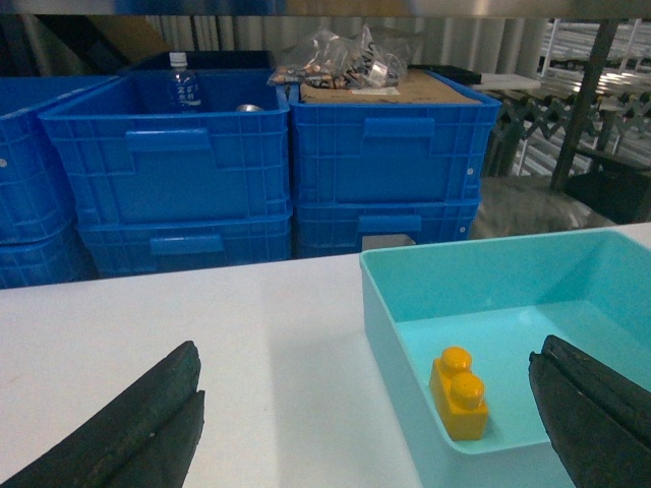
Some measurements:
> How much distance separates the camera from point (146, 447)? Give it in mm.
81
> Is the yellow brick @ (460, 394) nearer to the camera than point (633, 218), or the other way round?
yellow brick @ (460, 394)
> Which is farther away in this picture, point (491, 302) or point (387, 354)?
point (491, 302)
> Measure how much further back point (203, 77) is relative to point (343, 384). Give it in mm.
459
